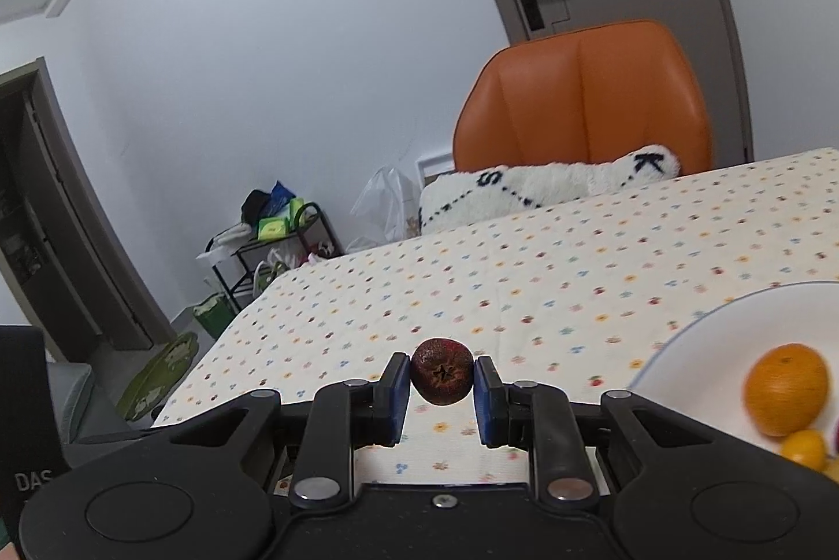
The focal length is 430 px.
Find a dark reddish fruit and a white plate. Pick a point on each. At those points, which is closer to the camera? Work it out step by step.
Dark reddish fruit: at (440, 363), depth ≈ 13.0 cm
White plate: at (697, 376), depth ≈ 16.5 cm
Comparison: 13.0 < 16.5
Answer: dark reddish fruit
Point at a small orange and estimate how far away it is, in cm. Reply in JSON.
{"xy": [786, 386], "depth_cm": 12.7}
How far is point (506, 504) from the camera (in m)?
0.055
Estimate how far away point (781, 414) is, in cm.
12.5
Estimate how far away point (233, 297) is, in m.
1.989
